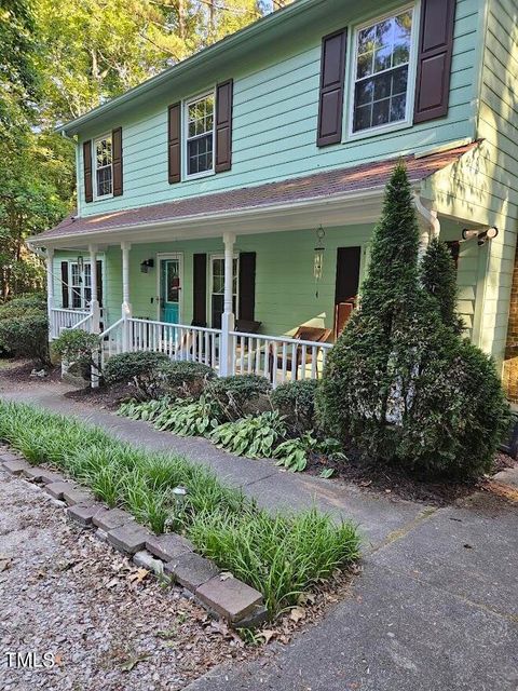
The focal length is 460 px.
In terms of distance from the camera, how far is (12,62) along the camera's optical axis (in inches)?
401

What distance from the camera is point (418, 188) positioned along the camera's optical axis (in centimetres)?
441

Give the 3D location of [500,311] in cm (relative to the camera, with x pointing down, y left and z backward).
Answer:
(-49, -350, -666)

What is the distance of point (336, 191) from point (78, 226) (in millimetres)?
7647

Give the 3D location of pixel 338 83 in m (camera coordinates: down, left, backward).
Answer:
(-3.77, -1.14, -6.62)

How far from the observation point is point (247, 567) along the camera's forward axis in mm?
2490

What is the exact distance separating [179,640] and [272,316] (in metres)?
6.65

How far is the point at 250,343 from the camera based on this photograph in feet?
21.4

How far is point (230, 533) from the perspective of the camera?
268 cm

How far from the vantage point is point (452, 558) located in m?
2.98

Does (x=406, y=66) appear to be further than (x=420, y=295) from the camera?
Yes

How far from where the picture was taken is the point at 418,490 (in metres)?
4.03

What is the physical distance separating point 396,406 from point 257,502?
1.43m

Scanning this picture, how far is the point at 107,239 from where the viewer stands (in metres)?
9.35

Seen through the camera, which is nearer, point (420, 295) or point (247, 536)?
point (247, 536)

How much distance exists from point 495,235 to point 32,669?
21.1 feet

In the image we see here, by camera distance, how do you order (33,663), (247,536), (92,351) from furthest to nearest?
(92,351)
(247,536)
(33,663)

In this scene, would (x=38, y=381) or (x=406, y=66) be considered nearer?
(x=406, y=66)

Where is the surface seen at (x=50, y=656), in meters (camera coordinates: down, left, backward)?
(1.41, 0.94, -2.08)

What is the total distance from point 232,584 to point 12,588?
126 centimetres

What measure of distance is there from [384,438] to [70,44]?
844 inches

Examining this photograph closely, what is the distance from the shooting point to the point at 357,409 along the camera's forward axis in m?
4.11

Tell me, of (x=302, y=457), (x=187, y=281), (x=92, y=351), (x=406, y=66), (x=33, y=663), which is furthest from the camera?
(x=187, y=281)
